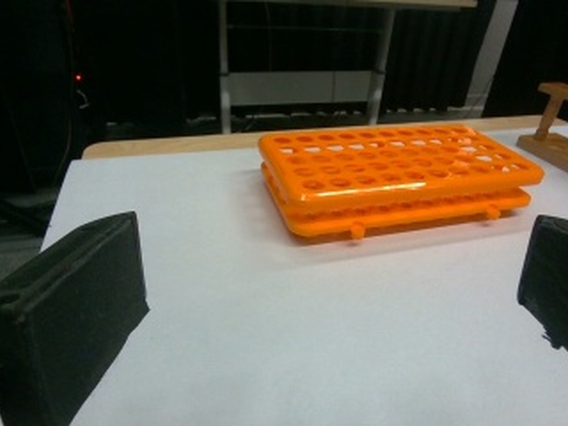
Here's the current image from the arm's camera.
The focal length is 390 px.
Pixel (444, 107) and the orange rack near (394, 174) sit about 2.63 meters from each other.
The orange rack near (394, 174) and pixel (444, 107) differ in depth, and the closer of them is the orange rack near (394, 174).
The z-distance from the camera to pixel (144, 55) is 1.66 meters.
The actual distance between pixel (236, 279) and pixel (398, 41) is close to 2.37 meters.
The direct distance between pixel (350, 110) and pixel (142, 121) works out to 1.24 meters.
